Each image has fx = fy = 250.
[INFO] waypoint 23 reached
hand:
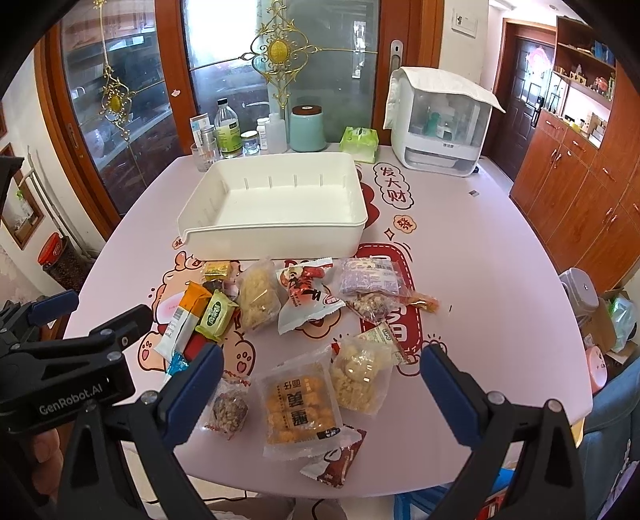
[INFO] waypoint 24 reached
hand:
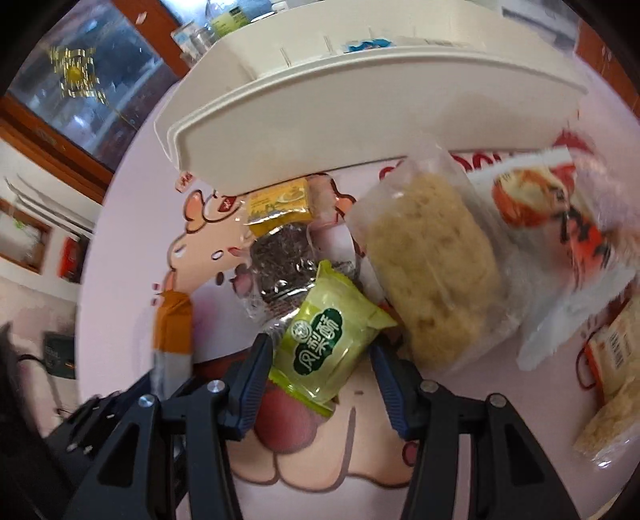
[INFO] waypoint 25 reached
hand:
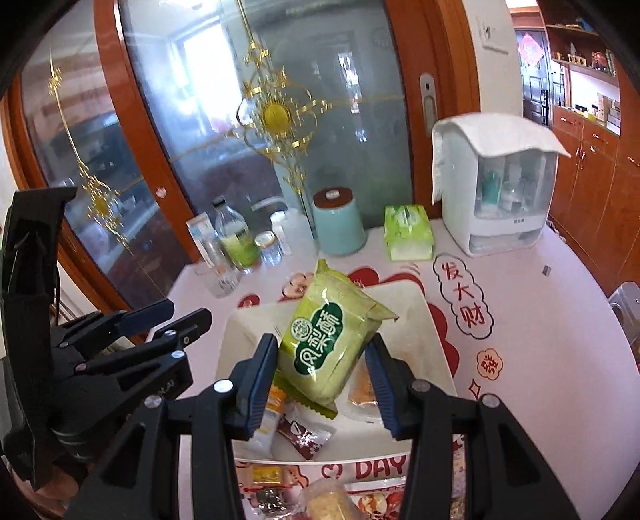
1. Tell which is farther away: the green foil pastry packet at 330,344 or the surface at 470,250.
The surface at 470,250.
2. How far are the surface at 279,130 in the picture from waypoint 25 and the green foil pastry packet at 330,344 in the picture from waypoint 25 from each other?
About 522 mm.
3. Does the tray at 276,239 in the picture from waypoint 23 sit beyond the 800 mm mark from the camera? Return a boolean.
False
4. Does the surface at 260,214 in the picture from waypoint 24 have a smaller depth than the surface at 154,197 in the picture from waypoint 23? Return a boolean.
True
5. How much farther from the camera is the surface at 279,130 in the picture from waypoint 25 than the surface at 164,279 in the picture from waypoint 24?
286 mm.
